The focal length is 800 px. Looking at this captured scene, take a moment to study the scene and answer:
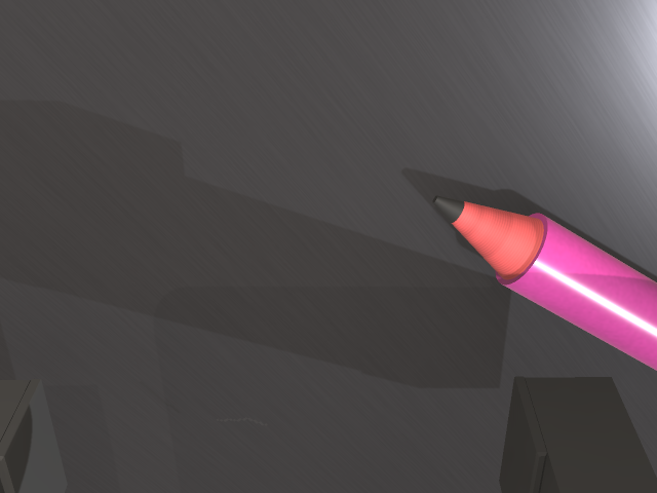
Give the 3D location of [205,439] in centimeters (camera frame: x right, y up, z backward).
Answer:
(-2.1, -3.4, -14.0)

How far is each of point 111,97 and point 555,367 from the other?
0.081 metres

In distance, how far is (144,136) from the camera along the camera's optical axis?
0.111 metres

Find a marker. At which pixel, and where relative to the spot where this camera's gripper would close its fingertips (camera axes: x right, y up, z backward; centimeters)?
[629,312], offset (4.9, 1.7, 0.4)

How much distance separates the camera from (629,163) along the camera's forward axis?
11.2cm

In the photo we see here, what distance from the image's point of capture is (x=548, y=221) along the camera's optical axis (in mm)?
110

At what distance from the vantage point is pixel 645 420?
13.6cm

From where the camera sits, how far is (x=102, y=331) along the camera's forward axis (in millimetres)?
128

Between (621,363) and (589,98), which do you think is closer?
(589,98)

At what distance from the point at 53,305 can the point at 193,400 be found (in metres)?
0.028

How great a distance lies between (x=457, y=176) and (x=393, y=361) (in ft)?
0.113

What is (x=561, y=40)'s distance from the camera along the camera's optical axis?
0.338 feet

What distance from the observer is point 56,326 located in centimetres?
12.8

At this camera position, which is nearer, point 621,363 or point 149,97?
point 149,97

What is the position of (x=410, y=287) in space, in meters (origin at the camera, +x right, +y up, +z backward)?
(0.013, -0.006, -0.123)

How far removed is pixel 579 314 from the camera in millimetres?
112
